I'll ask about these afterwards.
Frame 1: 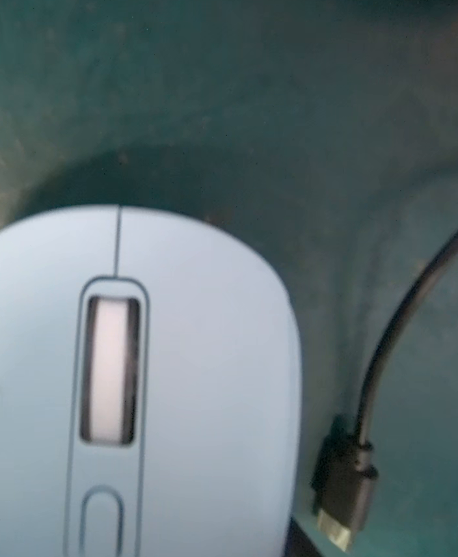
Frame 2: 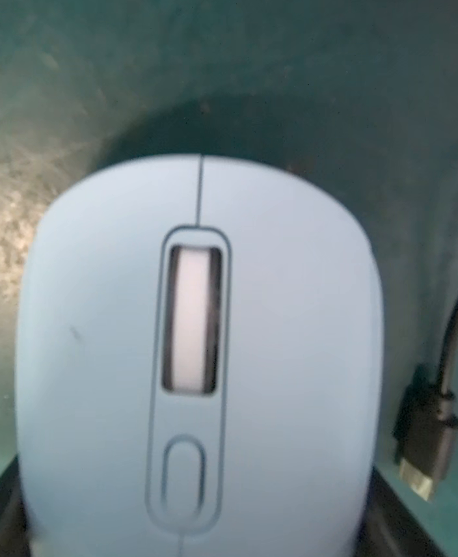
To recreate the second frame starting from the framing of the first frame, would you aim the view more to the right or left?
Left
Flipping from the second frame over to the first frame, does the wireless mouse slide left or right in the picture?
Left
